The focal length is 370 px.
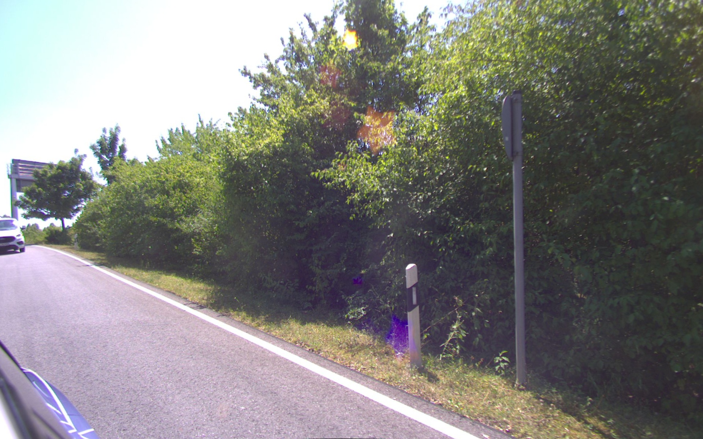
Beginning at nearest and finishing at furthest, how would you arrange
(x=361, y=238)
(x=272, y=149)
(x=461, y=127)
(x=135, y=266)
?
(x=461, y=127) < (x=272, y=149) < (x=361, y=238) < (x=135, y=266)

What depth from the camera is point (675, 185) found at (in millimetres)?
3062

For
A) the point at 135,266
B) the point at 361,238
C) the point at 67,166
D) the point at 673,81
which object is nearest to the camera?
the point at 673,81

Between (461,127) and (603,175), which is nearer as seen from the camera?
(603,175)

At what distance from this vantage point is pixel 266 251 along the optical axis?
30.2ft

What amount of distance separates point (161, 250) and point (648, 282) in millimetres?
14135

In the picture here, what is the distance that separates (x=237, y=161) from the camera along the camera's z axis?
7958mm

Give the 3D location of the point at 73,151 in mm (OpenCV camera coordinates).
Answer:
(-24256, -5821, 32547)

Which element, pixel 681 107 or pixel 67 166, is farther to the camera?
pixel 67 166

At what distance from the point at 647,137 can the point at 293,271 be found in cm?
707

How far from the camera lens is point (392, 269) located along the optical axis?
6957 millimetres

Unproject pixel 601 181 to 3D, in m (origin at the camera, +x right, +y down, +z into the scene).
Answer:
(2.74, -0.39, 3.93)

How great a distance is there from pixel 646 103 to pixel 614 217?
3.56 ft

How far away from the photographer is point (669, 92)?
3.36 meters

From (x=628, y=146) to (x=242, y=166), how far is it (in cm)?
713

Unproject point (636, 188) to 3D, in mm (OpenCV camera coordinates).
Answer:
(2659, -265, 3343)

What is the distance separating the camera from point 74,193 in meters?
31.4

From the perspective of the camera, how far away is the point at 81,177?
32788 millimetres

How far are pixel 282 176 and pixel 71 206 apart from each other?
31.2 m

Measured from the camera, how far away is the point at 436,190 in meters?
5.30

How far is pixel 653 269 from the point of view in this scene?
3.24 meters

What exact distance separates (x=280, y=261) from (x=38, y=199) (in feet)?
108

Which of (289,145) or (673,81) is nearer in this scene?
(673,81)
